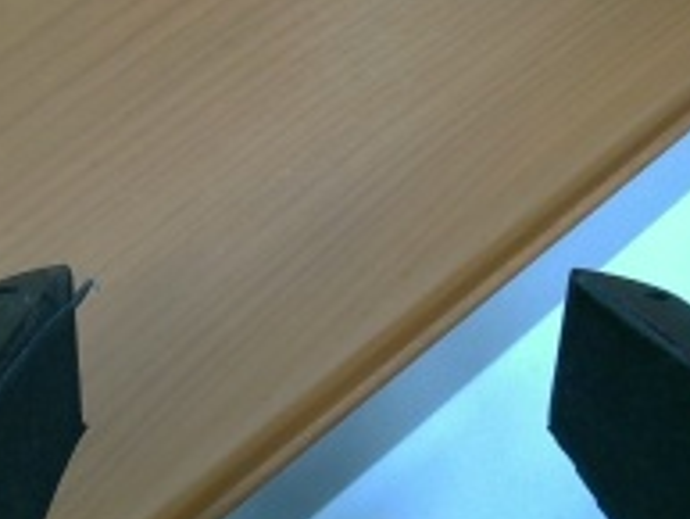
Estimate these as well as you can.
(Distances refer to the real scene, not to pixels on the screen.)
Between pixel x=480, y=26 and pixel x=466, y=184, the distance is 0.042 metres.
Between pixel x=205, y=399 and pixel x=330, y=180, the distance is 0.052 metres.
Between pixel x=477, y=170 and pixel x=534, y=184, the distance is 0.012 metres.
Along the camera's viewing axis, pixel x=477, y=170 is 0.166 metres out.
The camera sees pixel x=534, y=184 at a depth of 0.166 metres.
